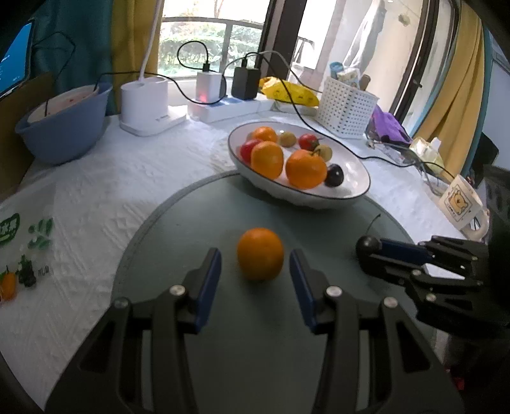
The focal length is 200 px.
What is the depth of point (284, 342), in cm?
10.3
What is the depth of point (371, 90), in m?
1.273
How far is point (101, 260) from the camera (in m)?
0.112
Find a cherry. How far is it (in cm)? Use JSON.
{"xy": [368, 246], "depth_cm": 14.5}
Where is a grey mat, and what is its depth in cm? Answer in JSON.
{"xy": [198, 229], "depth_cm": 15.3}
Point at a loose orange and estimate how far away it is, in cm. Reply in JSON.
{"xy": [260, 253], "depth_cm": 11.6}
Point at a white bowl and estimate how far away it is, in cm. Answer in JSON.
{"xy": [356, 171], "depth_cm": 22.8}
